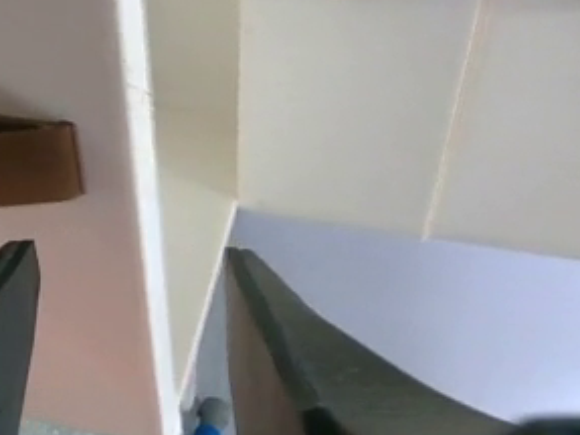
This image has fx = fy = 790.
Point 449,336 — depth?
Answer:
It's roughly 97.7 cm from the lens.
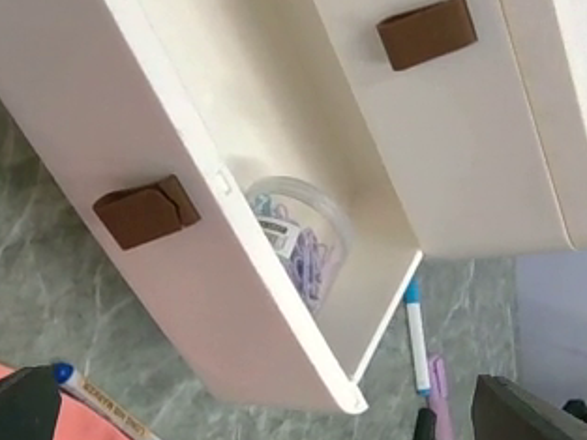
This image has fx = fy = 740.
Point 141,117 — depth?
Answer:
It's roughly 25.6 cm from the lens.
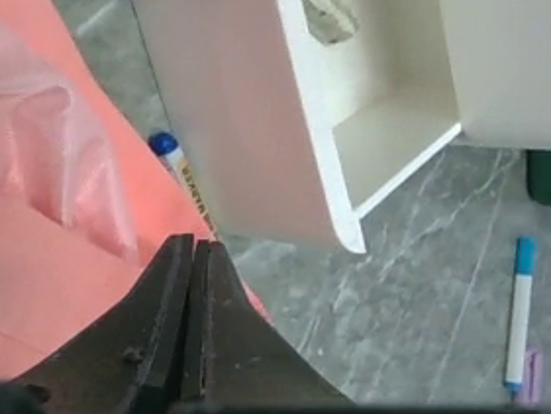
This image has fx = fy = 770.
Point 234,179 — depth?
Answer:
It's roughly 32.7 cm from the lens.
